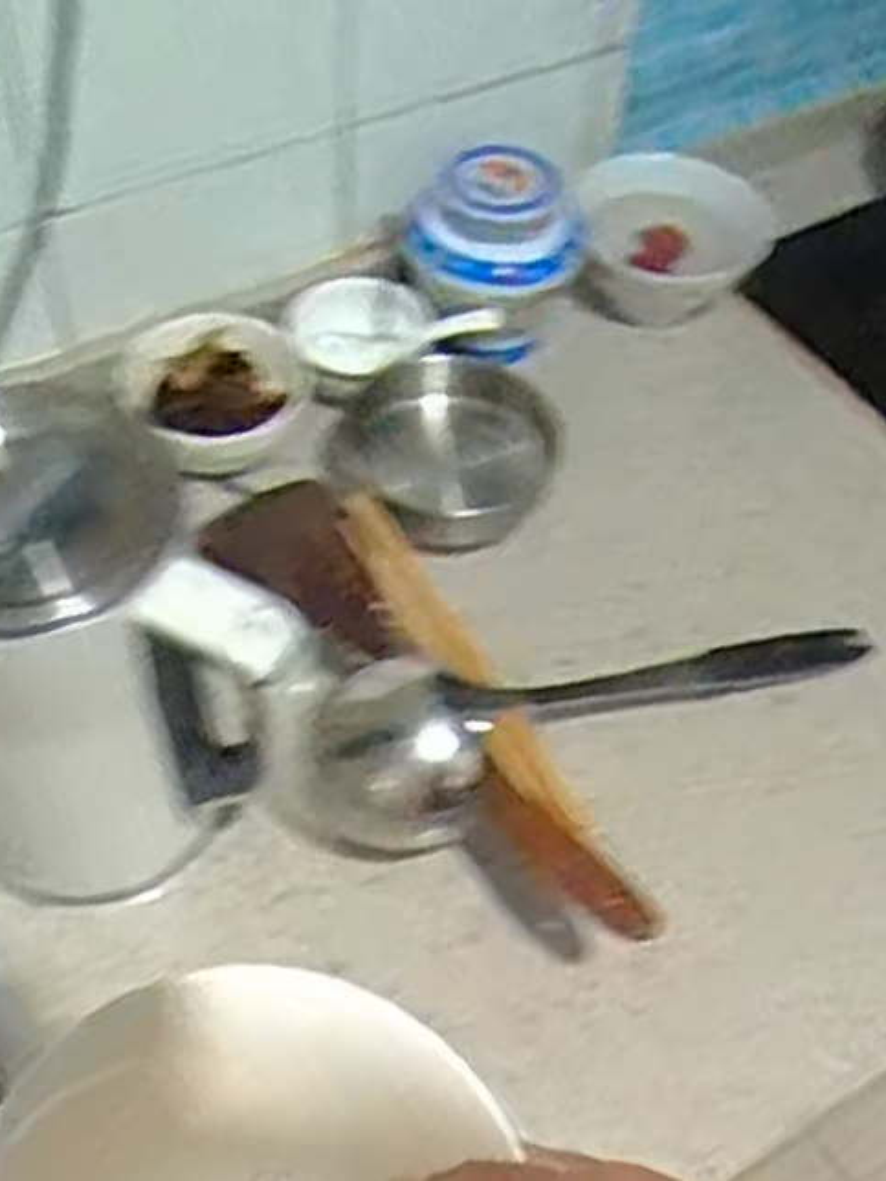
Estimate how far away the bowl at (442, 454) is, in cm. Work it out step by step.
Endpoints: (368, 383), (529, 518)
Real span ≈ 13.2 cm
Apparent span = √((529 - 368)² + (518 - 383)²) = 210 px
Focal length ≈ 1370 px
Depth = focal length × real span / apparent span = 1370 × 13.2 / 210 = 86.1 cm
